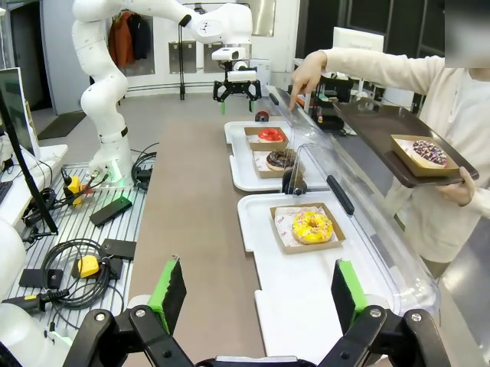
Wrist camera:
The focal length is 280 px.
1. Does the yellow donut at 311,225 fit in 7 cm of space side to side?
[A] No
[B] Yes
A
